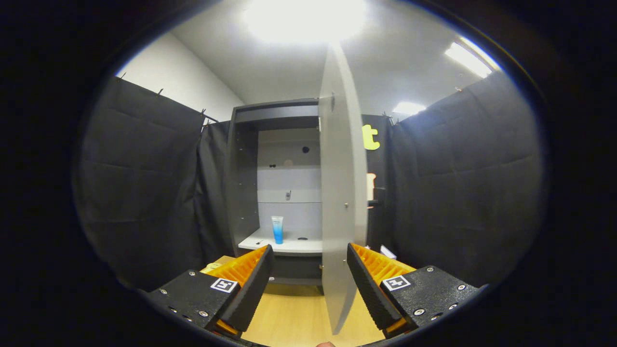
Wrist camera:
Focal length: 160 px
Prompt: i need the depth for the grey cabinet near (251, 159)
Report lengths in millimeters. Number only.
Response: 736

Prompt: depth check: point (260, 225) vs point (422, 122), which is farther
Response: point (422, 122)

Prompt: how far away is point (199, 235) from the camera in this shot
Report lengths in millimeters. Number only.
Response: 936

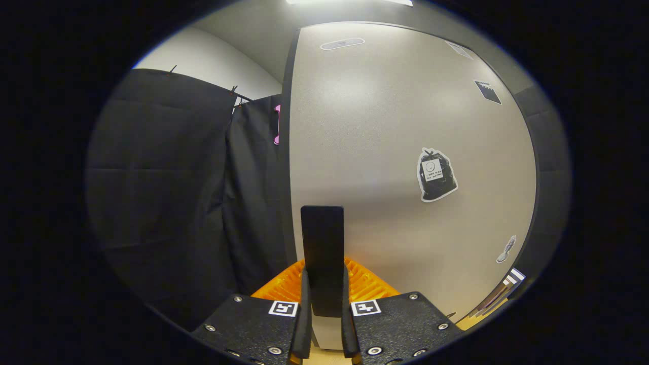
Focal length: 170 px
Prompt: i need the depth for the flat upright handle near (322, 253)
Report lengths in millimeters. Number only.
Response: 114

Prompt: depth check: point (266, 133) vs point (365, 146), which is farther
Response: point (266, 133)

Prompt: how far away is point (414, 207) from the camera in this shot
Report lengths in millimeters. Number only.
Response: 129

